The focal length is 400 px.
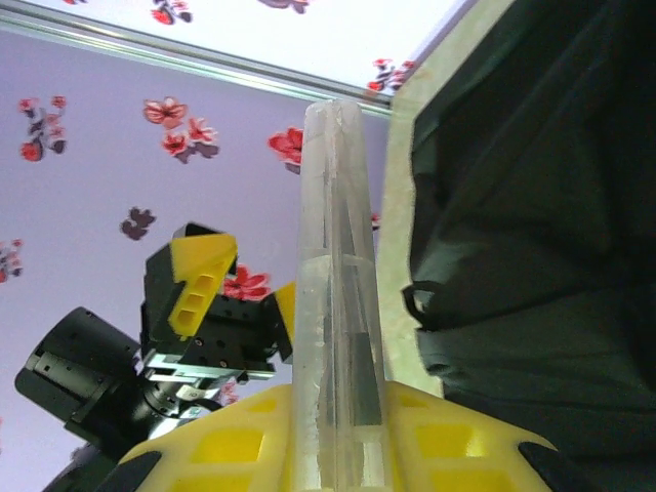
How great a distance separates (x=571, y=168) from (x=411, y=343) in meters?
0.355

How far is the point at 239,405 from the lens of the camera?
0.263 ft

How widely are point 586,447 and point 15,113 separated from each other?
819mm

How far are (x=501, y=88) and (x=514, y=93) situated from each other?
0.017 m

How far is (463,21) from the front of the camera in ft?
1.633

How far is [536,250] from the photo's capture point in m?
0.200

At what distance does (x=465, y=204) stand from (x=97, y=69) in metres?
0.693

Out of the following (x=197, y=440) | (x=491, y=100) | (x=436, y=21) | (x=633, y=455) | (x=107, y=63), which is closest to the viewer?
(x=197, y=440)

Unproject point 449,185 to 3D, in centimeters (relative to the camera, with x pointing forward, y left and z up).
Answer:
(31.5, -9.4, 4.9)

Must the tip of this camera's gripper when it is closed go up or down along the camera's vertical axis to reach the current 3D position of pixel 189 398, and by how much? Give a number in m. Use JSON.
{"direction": "down", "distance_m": 0.072}

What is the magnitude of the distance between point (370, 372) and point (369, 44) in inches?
25.57

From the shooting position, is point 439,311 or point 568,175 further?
point 439,311

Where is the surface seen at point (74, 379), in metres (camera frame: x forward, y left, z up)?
(0.283, 0.184, -0.095)

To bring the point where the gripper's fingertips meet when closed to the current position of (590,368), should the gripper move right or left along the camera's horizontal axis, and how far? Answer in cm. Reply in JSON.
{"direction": "right", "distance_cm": 11.0}

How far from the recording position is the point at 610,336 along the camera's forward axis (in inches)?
6.20

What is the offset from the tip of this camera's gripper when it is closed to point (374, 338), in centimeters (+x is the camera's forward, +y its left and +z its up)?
(-1.3, -0.7, 1.8)

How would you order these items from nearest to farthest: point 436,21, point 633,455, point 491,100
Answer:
1. point 633,455
2. point 491,100
3. point 436,21

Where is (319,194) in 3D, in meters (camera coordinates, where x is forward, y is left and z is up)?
(0.100, 0.003, 0.013)

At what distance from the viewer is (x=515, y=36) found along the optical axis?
260 millimetres

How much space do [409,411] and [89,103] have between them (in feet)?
2.512

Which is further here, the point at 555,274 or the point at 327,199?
the point at 555,274

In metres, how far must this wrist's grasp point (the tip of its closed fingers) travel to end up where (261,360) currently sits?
0.227

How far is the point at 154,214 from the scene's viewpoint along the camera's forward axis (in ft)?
2.181

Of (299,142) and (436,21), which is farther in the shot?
(299,142)

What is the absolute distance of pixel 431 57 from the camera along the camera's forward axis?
22.72 inches

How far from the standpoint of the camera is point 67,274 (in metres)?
0.619

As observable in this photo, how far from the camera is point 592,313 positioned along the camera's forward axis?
0.162 metres
